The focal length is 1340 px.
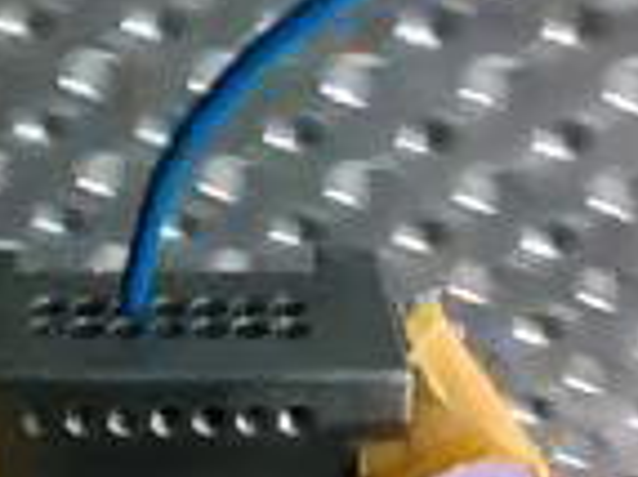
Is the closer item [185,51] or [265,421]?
[265,421]

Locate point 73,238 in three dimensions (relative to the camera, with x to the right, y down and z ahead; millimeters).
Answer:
(-41, 0, 224)

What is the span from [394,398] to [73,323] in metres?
0.029

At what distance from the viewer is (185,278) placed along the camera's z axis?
0.409 feet

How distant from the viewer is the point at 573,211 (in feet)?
0.706

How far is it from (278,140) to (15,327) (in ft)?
0.317

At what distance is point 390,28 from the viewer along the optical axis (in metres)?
0.194

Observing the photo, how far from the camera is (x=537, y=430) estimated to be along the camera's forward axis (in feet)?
0.819

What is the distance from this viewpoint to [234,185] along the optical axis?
0.215 metres

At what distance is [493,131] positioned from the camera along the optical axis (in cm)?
20.5

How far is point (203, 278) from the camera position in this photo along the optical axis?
12.5cm

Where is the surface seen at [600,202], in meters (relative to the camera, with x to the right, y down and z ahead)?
(0.043, -0.006, 0.214)

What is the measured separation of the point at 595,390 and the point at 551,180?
48mm

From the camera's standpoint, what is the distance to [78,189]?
0.217 m

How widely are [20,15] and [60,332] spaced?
0.091 metres

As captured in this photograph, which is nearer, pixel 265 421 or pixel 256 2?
pixel 265 421
